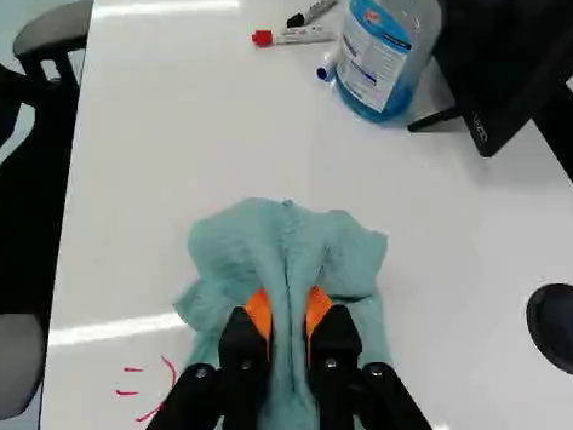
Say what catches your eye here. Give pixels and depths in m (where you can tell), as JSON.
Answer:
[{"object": "monitor", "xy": [542, 18], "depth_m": 0.245}, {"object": "tabletop", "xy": [469, 345], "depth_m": 0.263}, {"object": "green towel", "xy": [288, 247]}, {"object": "blue-labelled bottle", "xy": [378, 50], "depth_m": 0.328}]

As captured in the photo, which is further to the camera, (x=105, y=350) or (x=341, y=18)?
(x=341, y=18)

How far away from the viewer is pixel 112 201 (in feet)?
1.084

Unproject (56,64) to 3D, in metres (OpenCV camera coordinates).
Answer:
(-0.451, -0.292, 0.594)

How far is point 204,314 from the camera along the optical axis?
170 millimetres

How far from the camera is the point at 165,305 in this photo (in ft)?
0.900

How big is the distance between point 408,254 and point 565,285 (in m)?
0.165

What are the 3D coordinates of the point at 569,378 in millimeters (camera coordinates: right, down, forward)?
(267, 153, 251)

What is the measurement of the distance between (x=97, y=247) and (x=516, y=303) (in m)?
0.438

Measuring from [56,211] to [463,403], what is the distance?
27.69 inches

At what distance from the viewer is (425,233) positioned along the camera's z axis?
0.319 m

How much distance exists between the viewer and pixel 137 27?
47.4 centimetres

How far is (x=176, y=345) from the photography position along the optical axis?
0.257m

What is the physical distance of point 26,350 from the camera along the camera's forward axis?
0.250 metres

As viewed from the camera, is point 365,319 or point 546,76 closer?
point 365,319

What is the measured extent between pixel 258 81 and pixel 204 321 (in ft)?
1.173

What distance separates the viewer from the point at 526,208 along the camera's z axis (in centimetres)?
33.8

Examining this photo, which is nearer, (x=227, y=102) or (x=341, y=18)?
(x=227, y=102)
